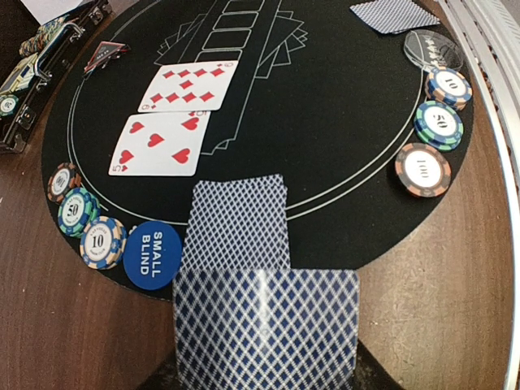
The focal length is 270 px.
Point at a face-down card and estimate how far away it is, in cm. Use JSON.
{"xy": [238, 221], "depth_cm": 17.2}
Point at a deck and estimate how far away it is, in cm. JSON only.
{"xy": [264, 325], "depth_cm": 6.8}
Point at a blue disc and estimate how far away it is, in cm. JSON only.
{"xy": [153, 253], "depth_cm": 17.1}
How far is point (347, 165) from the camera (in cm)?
17.6
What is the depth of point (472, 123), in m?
0.17
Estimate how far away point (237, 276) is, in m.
0.07
